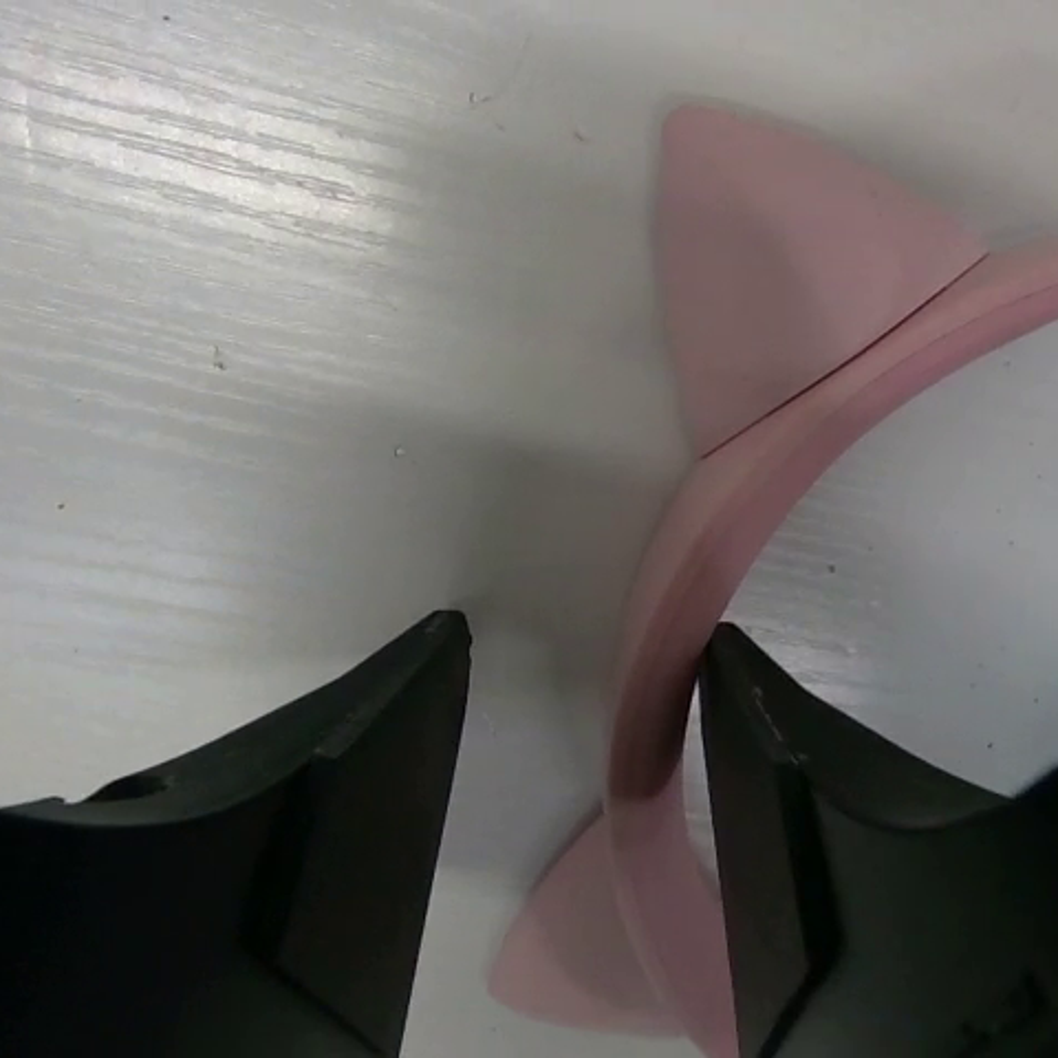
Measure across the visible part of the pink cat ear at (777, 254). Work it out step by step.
Physical size ≈ 4.5 cm
Edges: (681, 110), (847, 360)
Size in pixels = √((847 - 681)² + (360 - 110)²) = 300 px
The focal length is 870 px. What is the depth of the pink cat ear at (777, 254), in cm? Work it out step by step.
Depth = focal length · physical size / size in pixels = 870 · 4.5 / 300 = 13.1 cm
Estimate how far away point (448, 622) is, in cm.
14.0
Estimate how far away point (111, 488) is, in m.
0.133
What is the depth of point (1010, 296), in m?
0.125
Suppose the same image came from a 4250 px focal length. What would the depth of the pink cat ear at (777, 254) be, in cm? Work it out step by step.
Depth = focal length · physical size / size in pixels = 4250 · 4.5 / 300 = 63.8 cm
